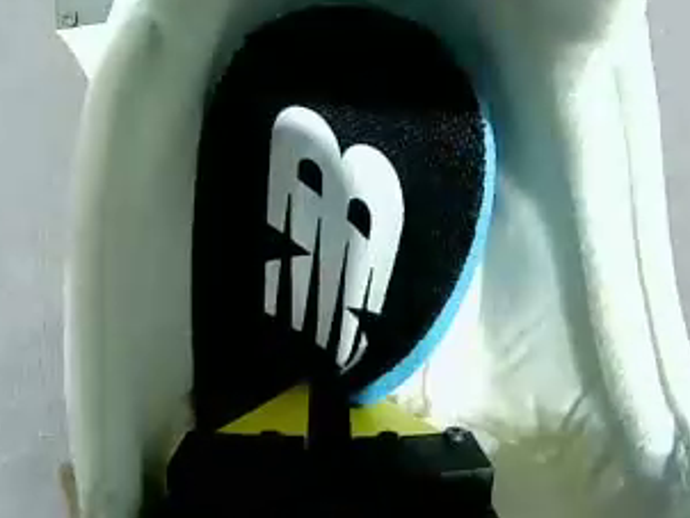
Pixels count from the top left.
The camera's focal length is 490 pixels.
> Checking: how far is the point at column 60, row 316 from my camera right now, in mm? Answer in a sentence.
The camera is 133 millimeters from the point at column 60, row 316.
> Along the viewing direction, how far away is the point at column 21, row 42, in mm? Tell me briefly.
About 122 millimeters from the camera.
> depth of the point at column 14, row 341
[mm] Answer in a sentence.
The depth is 131 millimeters.
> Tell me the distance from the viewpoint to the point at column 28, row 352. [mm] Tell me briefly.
Approximately 132 millimeters.
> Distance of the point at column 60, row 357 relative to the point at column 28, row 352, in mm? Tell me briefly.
Just about 13 millimeters.
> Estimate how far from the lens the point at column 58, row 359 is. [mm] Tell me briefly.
134 millimeters, roughly.
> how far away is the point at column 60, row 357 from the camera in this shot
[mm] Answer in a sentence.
It's 134 millimeters away.
